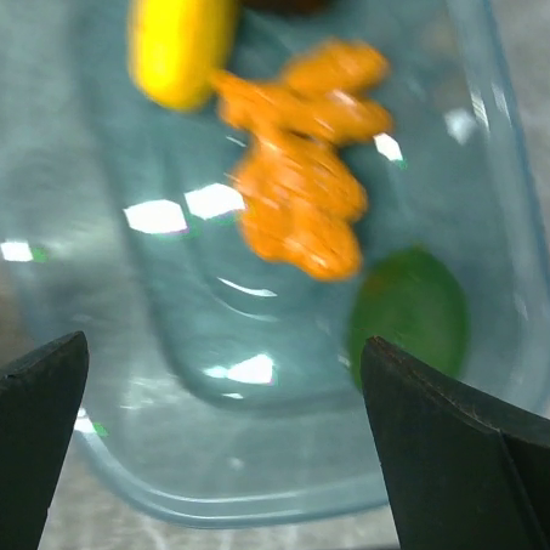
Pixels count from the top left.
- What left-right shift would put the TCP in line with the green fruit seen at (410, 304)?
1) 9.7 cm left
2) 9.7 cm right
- 2)
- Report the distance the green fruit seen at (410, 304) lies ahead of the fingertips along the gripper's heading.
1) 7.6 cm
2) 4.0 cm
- 1)
